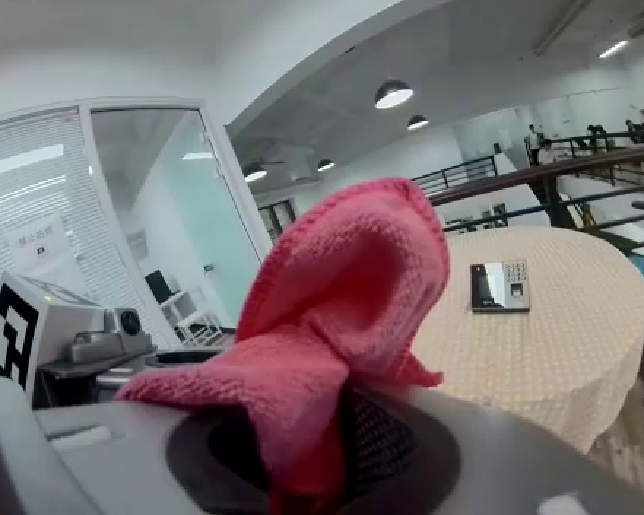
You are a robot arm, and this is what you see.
<question>I'd like to know which is nearer the camera: pixel (446,326) or pixel (463,237).</question>
<answer>pixel (446,326)</answer>
<question>How much farther away does pixel (460,241) sit than pixel (316,279), in inches? Number only.</question>
<answer>40.8</answer>
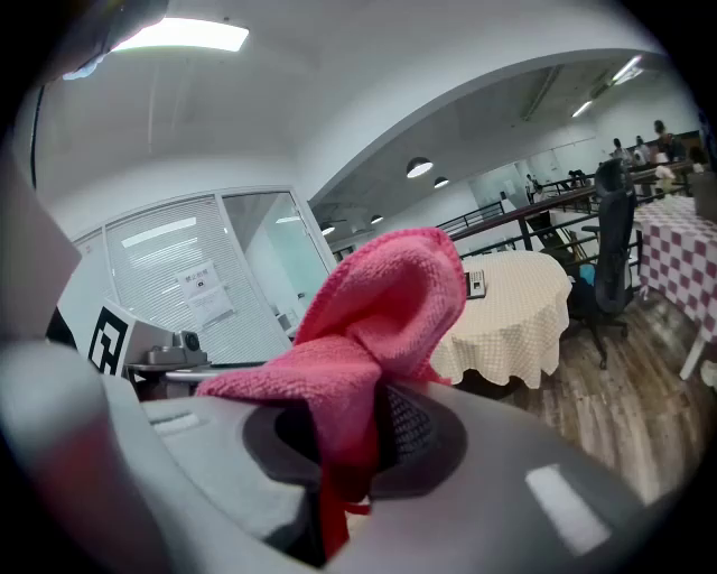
<question>I'd like to know which is nearer the camera: pixel (471,294) or pixel (305,202).</question>
<answer>pixel (471,294)</answer>
